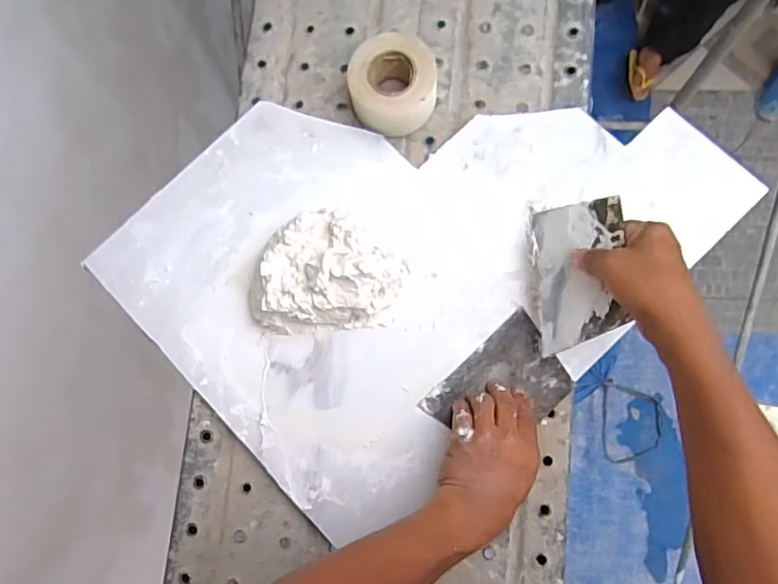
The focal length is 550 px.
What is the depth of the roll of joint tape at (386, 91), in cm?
64.7
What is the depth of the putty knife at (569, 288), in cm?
55.0
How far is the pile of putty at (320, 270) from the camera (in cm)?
60.1
